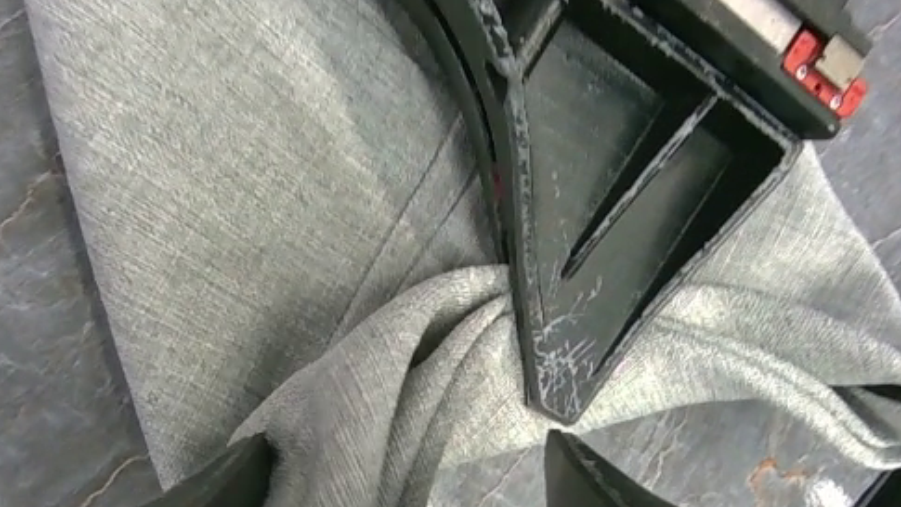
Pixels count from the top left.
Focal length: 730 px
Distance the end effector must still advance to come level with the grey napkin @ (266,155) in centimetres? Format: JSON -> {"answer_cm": 6.6}
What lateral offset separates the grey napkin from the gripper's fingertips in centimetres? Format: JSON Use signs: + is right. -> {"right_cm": -3.3}
